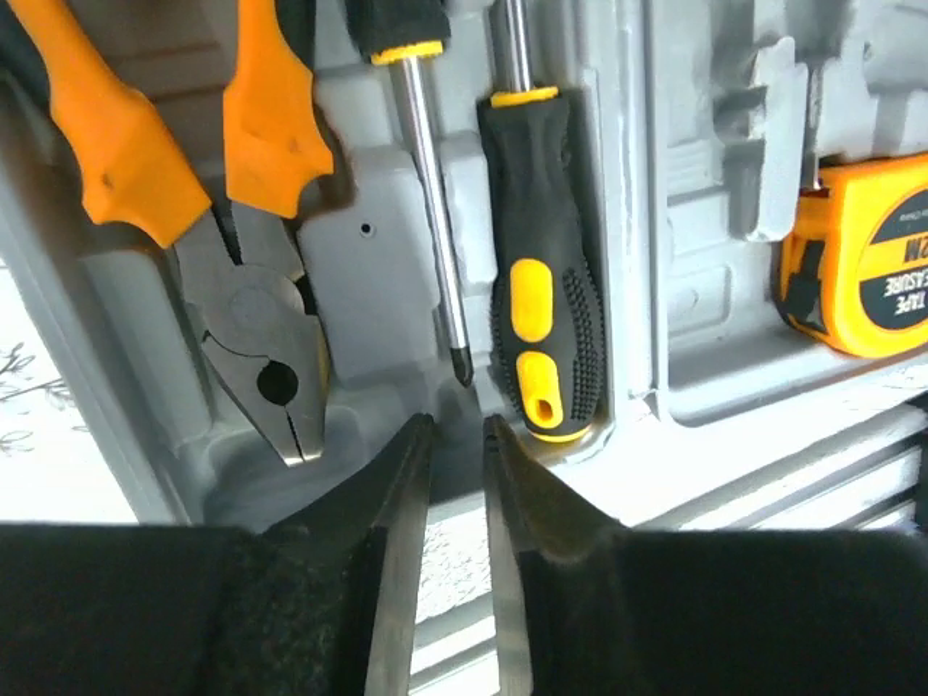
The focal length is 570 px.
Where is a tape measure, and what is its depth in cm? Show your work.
Pixel: (856, 250)
Opposite edges: (853, 164), (853, 354)
Size in the image = 354 - 164 = 190 px
Actual size ~ 5.3 cm
Depth = focal length * actual size / size in the image = 570 * 5.3 / 190 = 15.9 cm
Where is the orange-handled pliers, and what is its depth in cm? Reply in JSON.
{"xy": [263, 344], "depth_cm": 11.6}
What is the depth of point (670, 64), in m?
0.128
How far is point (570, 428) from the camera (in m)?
0.137
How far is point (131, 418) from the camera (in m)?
0.115
